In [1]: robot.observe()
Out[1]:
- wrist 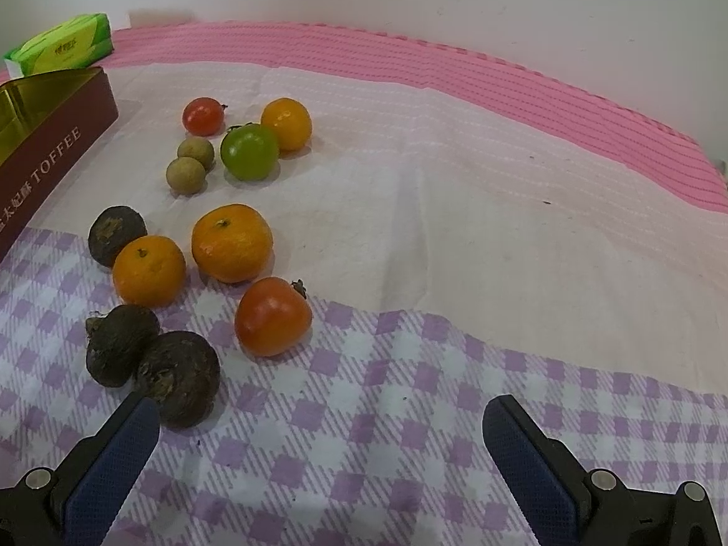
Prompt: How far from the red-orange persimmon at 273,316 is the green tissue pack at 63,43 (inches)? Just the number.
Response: 18.1

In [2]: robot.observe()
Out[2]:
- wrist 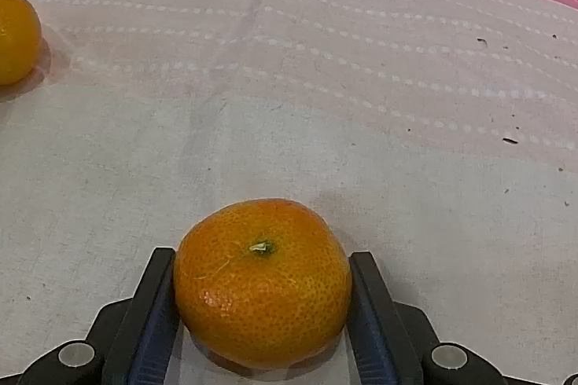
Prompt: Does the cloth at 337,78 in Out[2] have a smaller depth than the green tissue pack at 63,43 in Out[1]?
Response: yes

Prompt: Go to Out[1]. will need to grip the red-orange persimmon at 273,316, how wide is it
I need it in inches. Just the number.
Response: 1.2

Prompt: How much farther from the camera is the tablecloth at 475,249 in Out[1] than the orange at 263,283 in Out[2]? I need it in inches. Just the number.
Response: 4.7

